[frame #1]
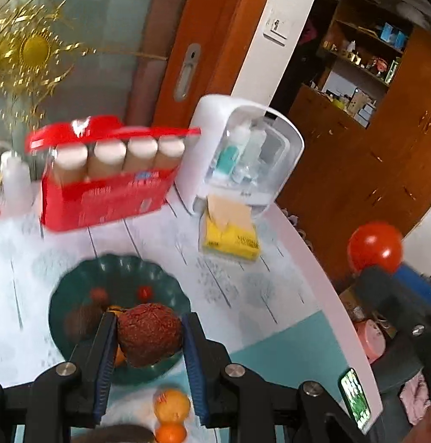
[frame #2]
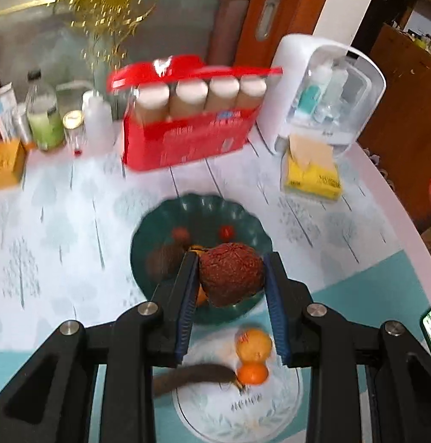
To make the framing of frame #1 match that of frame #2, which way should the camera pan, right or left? Left
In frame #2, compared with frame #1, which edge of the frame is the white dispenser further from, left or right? Left
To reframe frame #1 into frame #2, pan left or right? Left
